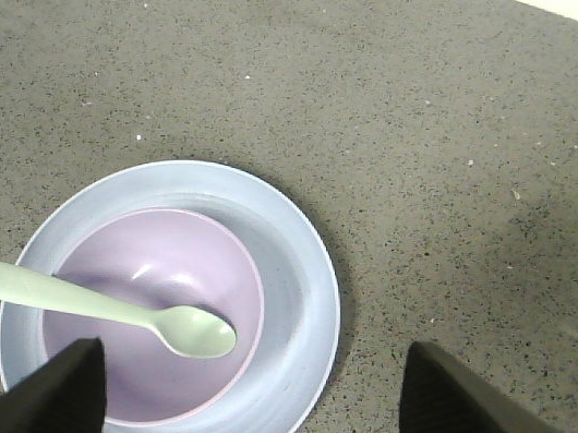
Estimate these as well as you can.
Q: lateral offset of the bowl at column 155, row 259 from the end effector's fingertips.
Something like 6.9 cm left.
How far is it, along the gripper's heading, from the fingertips to the bowl at column 155, row 259?
Roughly 24.5 cm ahead of the tips.
